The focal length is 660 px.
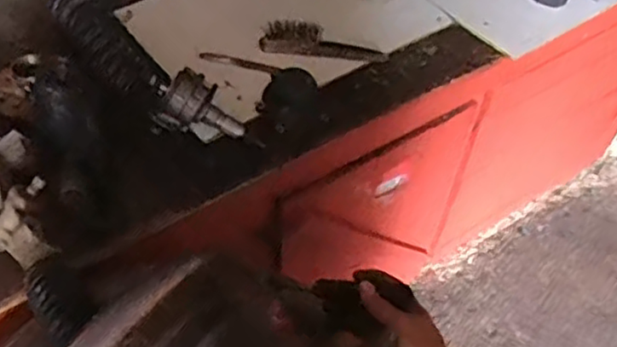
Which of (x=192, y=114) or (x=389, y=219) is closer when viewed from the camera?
(x=192, y=114)

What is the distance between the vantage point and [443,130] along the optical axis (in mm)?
1248

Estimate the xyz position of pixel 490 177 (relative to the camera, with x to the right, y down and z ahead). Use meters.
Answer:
(0.428, 0.011, 1.589)

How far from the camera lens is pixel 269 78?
1.024 metres

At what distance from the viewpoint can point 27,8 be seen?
1.103 metres

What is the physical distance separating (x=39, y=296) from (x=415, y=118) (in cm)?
65.6

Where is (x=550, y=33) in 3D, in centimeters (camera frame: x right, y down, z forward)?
(46.7, -26.9, 131.6)

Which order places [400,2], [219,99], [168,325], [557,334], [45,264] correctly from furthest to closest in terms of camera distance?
1. [557,334]
2. [400,2]
3. [219,99]
4. [45,264]
5. [168,325]

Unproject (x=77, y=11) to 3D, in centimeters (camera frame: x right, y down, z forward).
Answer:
(-35.3, -24.7, 100.8)

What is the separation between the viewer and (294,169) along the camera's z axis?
1024 millimetres

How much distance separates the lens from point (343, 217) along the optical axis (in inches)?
45.35

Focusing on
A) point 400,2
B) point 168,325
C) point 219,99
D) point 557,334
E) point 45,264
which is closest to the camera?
point 168,325

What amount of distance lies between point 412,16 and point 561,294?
0.797 meters

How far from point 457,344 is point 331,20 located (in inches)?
30.90

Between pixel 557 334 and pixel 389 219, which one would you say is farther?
pixel 557 334

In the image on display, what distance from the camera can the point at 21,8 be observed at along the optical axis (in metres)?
1.101

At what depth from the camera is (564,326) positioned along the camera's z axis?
1.572 m

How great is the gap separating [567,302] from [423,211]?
43.6 cm

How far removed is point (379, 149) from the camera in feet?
3.662

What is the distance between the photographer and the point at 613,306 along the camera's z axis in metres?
1.612

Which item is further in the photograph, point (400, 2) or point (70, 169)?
point (400, 2)

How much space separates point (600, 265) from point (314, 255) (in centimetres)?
93.3

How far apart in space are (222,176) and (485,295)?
88.9 centimetres
